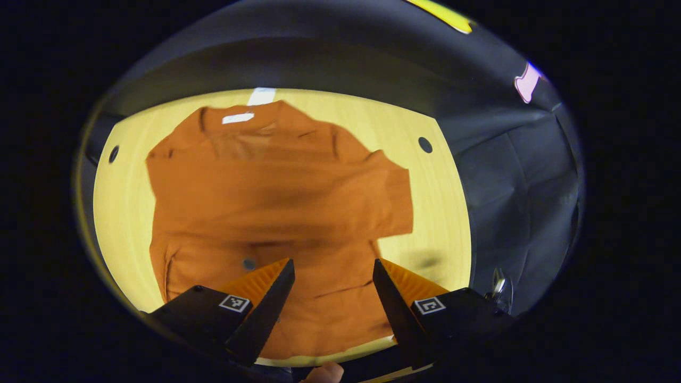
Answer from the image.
[request] Find the distance between the surface at [410, 223] and the surface at [406, 168]. (Unit: cm) Tell me briefly.
[reply] Just about 13.9 cm.
[request] Estimate the real-world distance between the surface at [431, 153] and the surface at [336, 81]. (Unit: cm) Tell me briefly.
[reply] Roughly 32.9 cm in a straight line.
[request] Distance of the surface at [431, 153] from the lens (cm)? Tell me briefly.
[reply] 41.6 cm, roughly.
[request] I want to know how far the surface at [366, 68] is from the surface at [358, 131]. (Unit: cm) Tell me briefly.
[reply] About 16.0 cm, straight-line.
